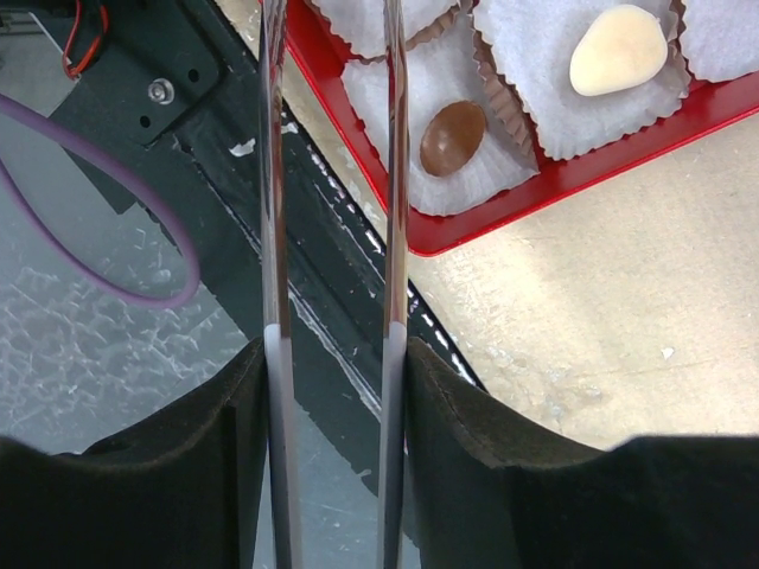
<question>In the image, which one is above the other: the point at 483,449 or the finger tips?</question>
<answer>In the image, the finger tips are above the point at 483,449.</answer>
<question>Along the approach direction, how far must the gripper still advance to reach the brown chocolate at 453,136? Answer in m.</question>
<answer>Looks like 0.116 metres.</answer>
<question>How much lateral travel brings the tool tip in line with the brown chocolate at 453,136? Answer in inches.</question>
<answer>Approximately 2.0 inches to the right.</answer>
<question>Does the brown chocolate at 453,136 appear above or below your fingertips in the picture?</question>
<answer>In the picture, the brown chocolate at 453,136 is above the fingertips.</answer>
